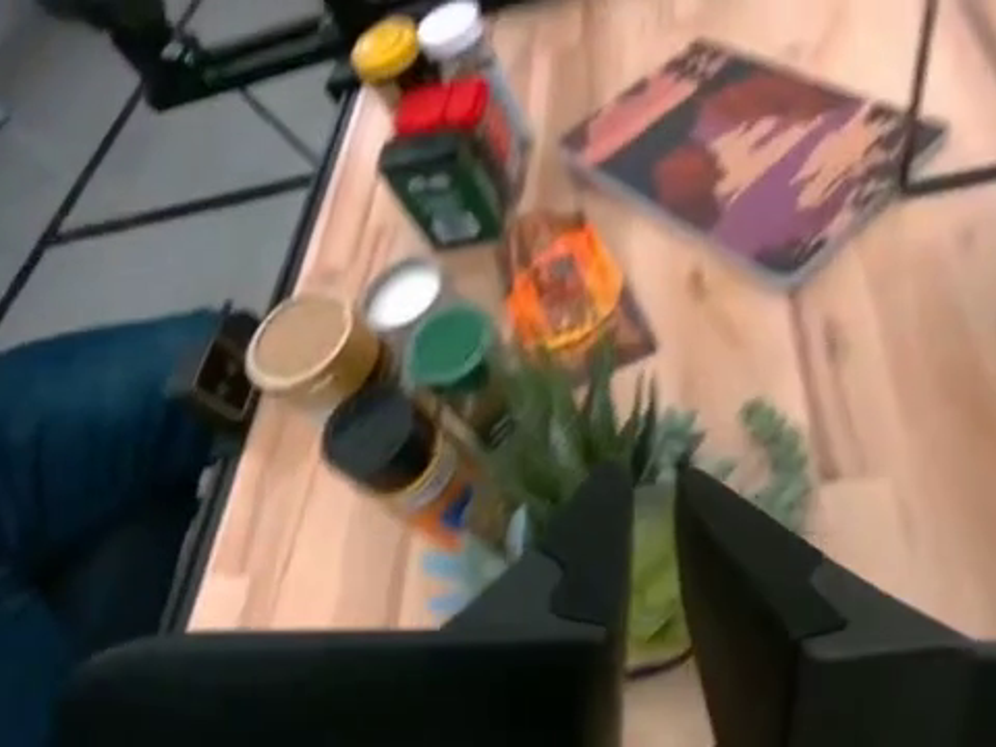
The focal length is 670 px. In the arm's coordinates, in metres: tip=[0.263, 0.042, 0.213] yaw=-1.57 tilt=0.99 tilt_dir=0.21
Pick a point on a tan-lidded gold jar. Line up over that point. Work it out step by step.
Tan-lidded gold jar: at (320, 353)
Spot straight below the gripper: (777, 703)
Offset right in the picture ≈ -0.184 m
Offset up in the picture ≈ 0.145 m
Picture right, in the arm's axes = (cos(yaw), sin(yaw)) = (cos(-1.57), sin(-1.57)) = (0.001, -1.000)
Picture up, in the arm's axes = (-sin(yaw), cos(yaw)) = (1.000, 0.001)
Move = offset right * picture right + offset up * picture up = -0.184 * (0.001, -1.000) + 0.145 * (1.000, 0.001) = (0.145, 0.184) m
Goal = tip + move = (0.263, 0.042) + (0.145, 0.184) = (0.408, 0.226) m
Length of the move = sqrt(0.145^2 + 0.184^2) = 0.234 m
Already lined up (within 0.02 m)? 0.234 >= 0.02, so no
